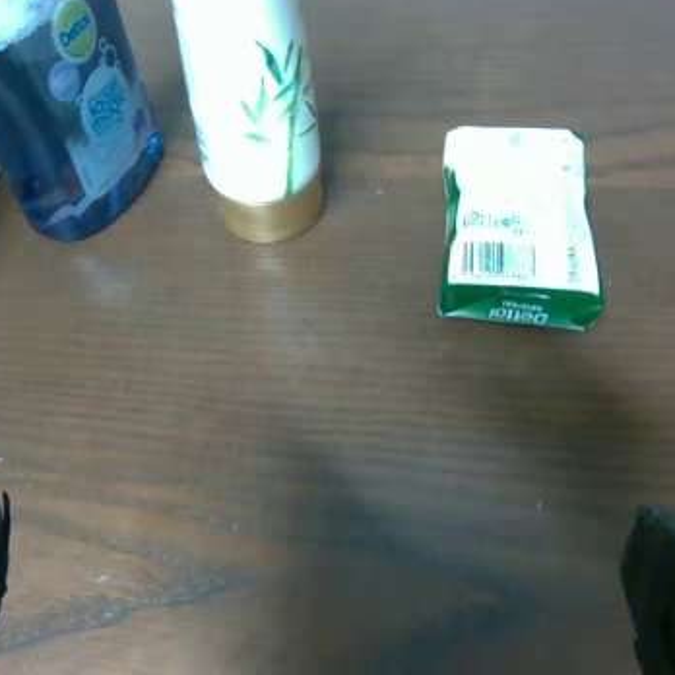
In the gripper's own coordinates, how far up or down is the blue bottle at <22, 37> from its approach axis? Up 7.1 cm
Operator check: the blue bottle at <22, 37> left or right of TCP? Left
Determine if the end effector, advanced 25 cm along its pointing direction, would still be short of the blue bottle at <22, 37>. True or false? False
